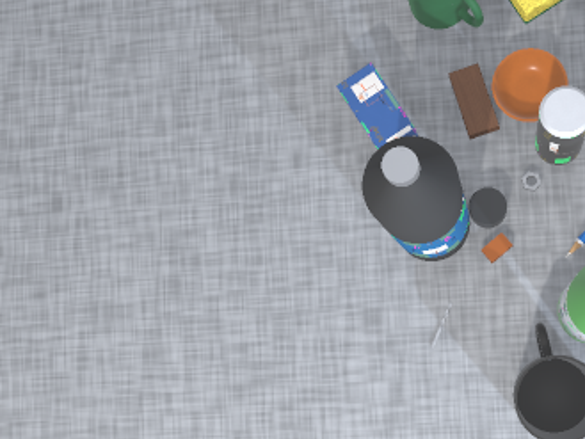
The z-distance from the camera to the spot at [550, 292] is 37.7 in.
Comparing how far the spot at [569, 304] and the spot at [344, 402] are from the camera, the farther is the spot at [344, 402].
Seen from the camera, the spot at [536, 402] lies at a depth of 37.0 in.
By my estimate, the spot at [548, 301] is 37.7 in from the camera.
